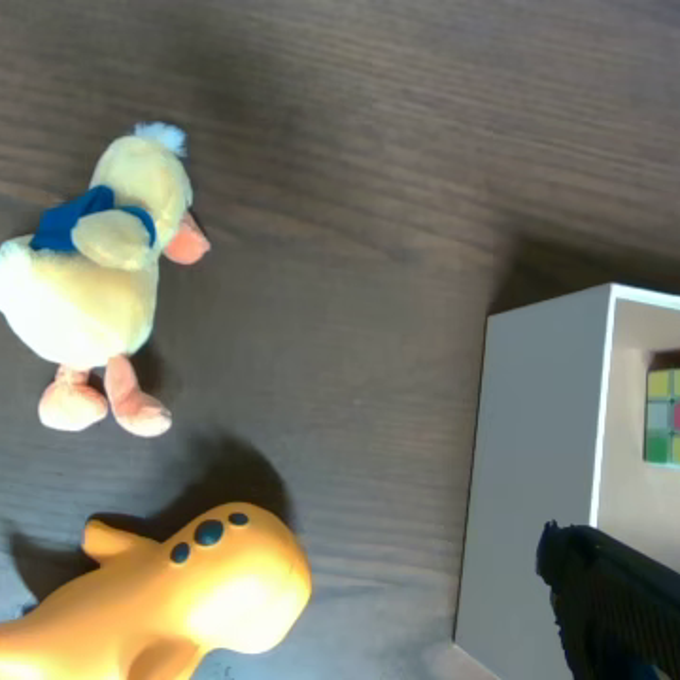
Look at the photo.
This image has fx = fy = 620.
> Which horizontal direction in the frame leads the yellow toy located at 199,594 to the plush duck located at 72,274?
left
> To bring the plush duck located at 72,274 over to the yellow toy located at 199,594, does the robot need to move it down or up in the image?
down
